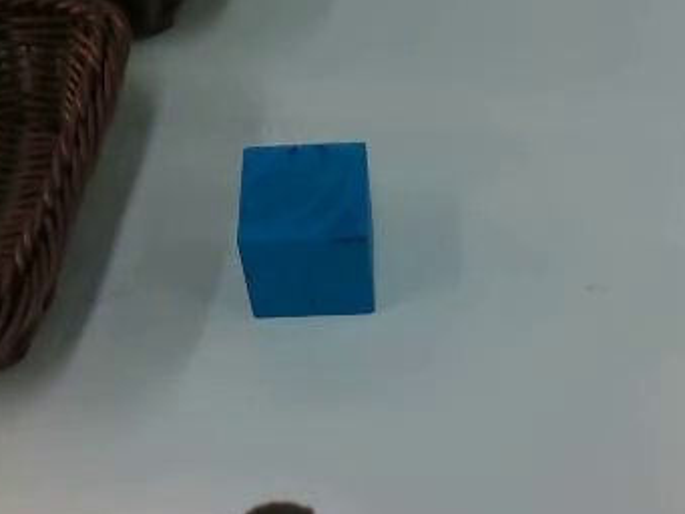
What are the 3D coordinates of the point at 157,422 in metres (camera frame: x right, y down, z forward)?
(-0.069, 0.062, 0.460)

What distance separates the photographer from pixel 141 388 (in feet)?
1.542

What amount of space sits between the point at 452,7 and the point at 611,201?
0.146m

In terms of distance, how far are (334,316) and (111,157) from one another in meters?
0.138

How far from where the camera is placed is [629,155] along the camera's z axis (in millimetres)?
530

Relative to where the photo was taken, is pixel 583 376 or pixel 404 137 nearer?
pixel 583 376

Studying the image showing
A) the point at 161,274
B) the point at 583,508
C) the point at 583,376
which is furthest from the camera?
the point at 161,274

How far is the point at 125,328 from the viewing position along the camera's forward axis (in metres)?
0.489

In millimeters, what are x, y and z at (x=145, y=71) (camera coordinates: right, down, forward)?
(-94, -89, 587)

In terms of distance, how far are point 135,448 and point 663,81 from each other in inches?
11.37

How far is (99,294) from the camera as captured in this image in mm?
502

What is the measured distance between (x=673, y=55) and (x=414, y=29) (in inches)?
4.83

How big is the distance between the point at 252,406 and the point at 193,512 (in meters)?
0.047

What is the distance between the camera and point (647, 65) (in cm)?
56.5

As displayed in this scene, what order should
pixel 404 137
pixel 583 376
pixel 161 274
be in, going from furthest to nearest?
pixel 404 137
pixel 161 274
pixel 583 376

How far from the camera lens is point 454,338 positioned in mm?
475

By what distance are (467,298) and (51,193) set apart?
6.50 inches

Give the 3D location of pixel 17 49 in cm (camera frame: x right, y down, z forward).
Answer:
(-14.0, -9.0, 53.4)

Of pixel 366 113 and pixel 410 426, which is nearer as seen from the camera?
pixel 410 426

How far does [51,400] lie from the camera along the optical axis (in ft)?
1.540

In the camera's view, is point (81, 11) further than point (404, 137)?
No

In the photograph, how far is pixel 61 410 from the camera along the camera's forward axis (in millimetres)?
466

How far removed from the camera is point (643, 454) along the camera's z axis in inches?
17.19
